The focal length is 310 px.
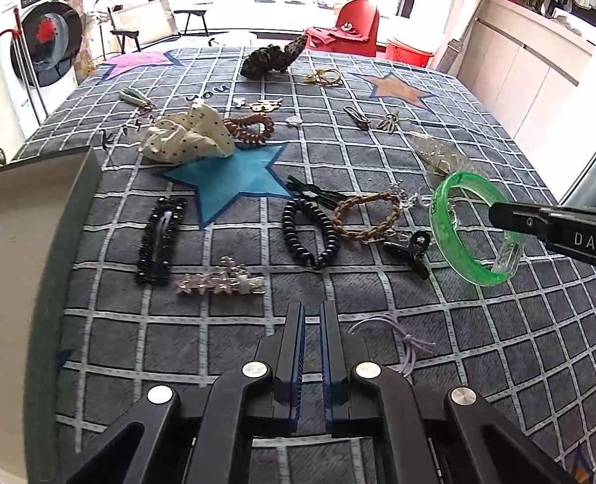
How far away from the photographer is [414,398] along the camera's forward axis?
2.58 inches

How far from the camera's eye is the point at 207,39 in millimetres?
1371

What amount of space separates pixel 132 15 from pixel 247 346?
1784 mm

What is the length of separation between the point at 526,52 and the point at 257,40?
5.522 feet

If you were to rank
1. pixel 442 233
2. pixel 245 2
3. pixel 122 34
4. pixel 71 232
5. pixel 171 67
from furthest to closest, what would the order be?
pixel 245 2, pixel 122 34, pixel 171 67, pixel 71 232, pixel 442 233

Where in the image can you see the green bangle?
(468,230)

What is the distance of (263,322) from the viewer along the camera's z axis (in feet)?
0.631

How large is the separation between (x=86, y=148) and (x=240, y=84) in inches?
9.51

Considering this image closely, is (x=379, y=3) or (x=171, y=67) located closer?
(x=171, y=67)

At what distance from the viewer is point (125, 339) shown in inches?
6.77

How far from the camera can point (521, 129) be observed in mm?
1250

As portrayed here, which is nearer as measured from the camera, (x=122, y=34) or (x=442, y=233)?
(x=442, y=233)

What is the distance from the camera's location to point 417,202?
0.276 metres

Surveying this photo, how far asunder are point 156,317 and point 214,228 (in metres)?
0.083

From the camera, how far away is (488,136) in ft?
1.309

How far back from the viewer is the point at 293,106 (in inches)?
14.25

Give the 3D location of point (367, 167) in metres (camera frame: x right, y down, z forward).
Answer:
(0.070, -0.077, 0.301)

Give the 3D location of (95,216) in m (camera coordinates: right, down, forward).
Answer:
(-0.177, -0.021, 0.225)
